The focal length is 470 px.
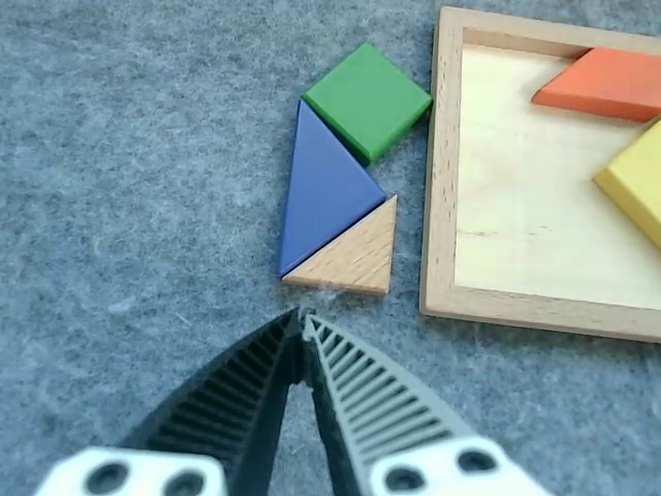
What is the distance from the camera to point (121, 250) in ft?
0.475

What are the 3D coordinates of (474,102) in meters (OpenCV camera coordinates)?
(0.056, -0.050, 0.170)

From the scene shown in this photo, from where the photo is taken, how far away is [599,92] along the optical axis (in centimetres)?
17.7

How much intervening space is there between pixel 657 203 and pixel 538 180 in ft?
0.137

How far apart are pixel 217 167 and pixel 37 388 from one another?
8.3 cm

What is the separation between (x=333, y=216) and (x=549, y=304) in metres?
0.076

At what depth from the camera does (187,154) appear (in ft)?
0.511

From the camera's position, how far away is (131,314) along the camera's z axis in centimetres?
14.0

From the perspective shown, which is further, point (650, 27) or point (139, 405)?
point (650, 27)

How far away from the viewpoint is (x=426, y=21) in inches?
7.07

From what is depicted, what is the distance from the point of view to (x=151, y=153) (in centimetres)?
15.5

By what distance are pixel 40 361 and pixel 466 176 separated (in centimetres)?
14.5

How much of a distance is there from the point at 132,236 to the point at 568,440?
0.149m

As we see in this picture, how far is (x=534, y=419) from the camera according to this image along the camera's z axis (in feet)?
0.490

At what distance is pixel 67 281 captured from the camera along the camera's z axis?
5.53 inches

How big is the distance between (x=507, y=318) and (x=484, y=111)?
74 mm

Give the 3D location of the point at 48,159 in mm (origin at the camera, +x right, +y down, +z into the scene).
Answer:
(-87, -26, 151)

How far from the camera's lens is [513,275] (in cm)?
15.7

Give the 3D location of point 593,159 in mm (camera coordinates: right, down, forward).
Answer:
(100, -30, 172)
